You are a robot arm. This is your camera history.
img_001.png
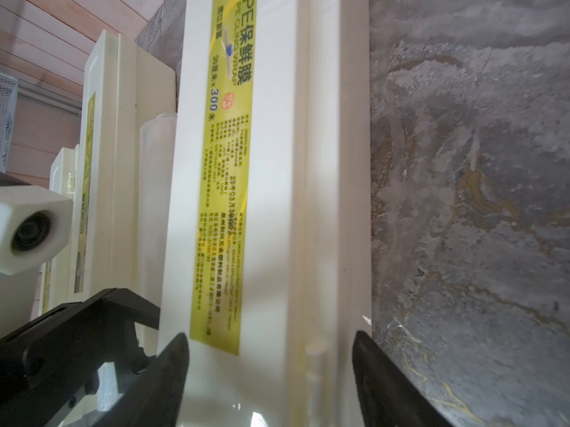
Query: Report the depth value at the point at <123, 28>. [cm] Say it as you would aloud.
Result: Forty-seven centimetres.
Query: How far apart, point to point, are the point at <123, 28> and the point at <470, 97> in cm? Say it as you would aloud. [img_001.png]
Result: Sixty-three centimetres.
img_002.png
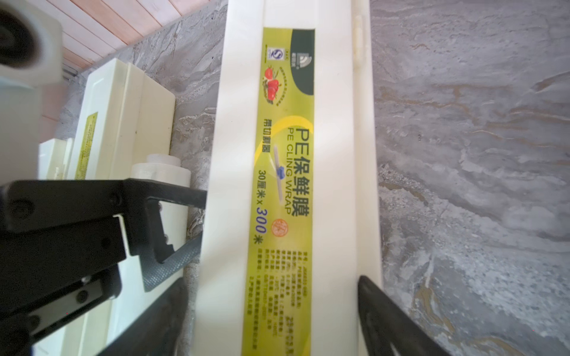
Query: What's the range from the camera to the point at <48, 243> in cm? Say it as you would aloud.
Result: Nine centimetres.
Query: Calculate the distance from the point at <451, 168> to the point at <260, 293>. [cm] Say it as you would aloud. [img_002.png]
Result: Seventeen centimetres.
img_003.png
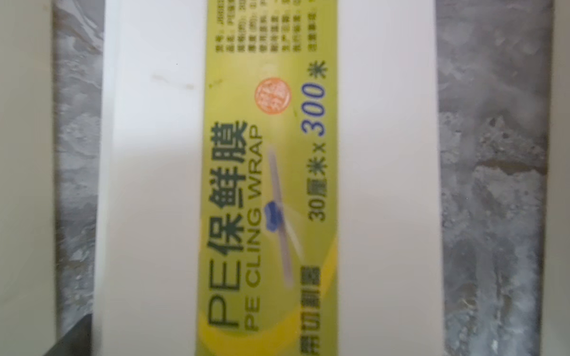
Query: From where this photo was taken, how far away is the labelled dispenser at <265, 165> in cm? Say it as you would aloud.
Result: Seven centimetres.
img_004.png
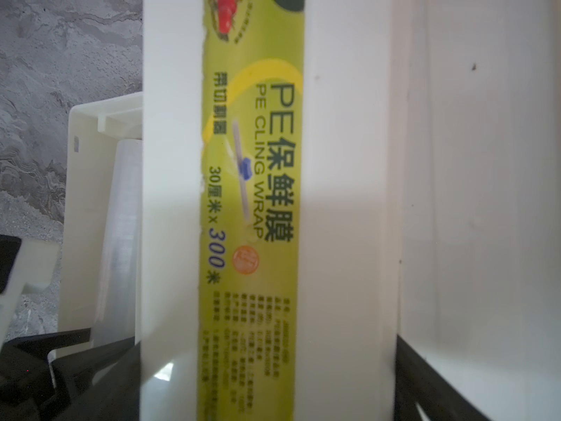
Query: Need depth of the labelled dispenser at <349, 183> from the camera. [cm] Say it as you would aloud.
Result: Seven centimetres.
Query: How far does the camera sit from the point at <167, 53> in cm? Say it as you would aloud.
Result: Seven centimetres.
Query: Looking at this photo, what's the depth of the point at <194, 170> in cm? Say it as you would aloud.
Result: Seven centimetres.
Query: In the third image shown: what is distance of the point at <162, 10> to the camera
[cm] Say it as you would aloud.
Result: Seven centimetres.
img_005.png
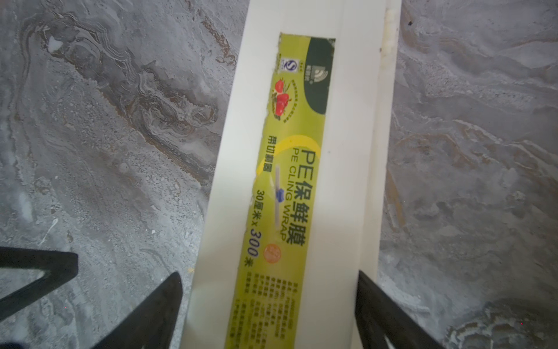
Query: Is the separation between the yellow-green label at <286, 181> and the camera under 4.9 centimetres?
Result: No.
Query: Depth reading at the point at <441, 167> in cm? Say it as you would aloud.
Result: Seventeen centimetres.
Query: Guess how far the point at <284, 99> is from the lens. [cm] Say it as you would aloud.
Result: Ten centimetres.
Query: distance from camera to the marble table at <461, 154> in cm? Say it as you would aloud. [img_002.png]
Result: Sixteen centimetres.
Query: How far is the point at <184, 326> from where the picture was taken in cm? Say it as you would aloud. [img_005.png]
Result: Nine centimetres.
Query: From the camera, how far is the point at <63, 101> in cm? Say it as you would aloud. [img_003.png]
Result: Thirteen centimetres.
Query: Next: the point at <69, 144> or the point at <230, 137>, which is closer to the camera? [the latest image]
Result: The point at <230, 137>.
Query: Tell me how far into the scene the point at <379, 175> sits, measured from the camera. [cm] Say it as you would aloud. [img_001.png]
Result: Sixteen centimetres.
